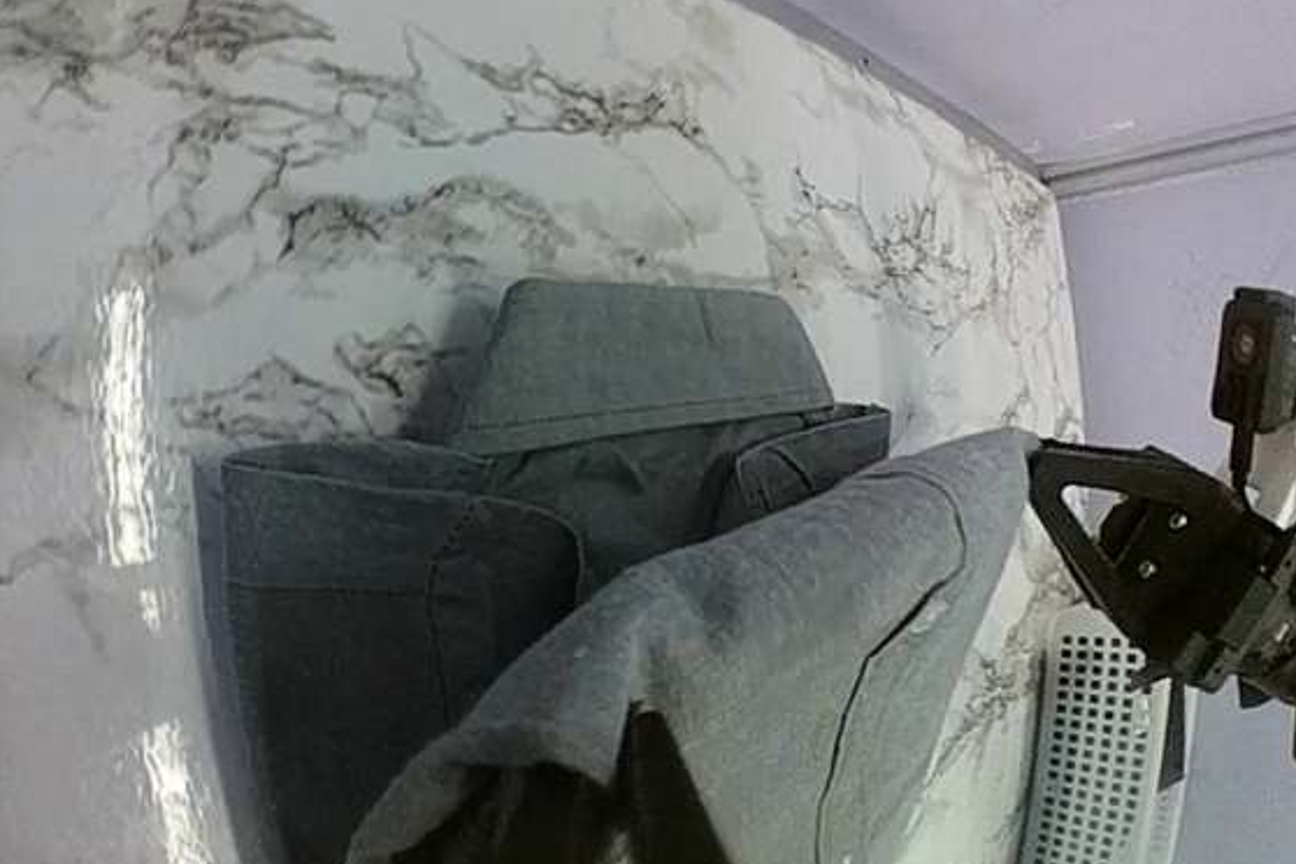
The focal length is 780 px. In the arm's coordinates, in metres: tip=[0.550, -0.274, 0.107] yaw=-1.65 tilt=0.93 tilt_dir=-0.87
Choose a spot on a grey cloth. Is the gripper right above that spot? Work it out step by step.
Grey cloth: pixel (635, 421)
Spot straight below the gripper: (339, 637)
Gap right in the image ≈ 0.085 m
Gap up in the image ≈ 0.050 m
Image right, in the arm's axes = (cos(yaw), sin(yaw)) = (cos(-1.65), sin(-1.65)) = (-0.079, -0.997)
Image up, in the arm's axes = (-sin(yaw), cos(yaw)) = (0.997, -0.079)
Move = gap right × image right + gap up × image up = 0.085 × (-0.079, -0.997) + 0.050 × (0.997, -0.079) = (0.043, -0.089) m
Target = tip + move = (0.550, -0.274) + (0.043, -0.089) = (0.593, -0.363) m
Distance to move = √(0.043² + (-0.089)²) = 0.099 m
Lined up (within 0.02 m)? 0.099 ≥ 0.02, so no
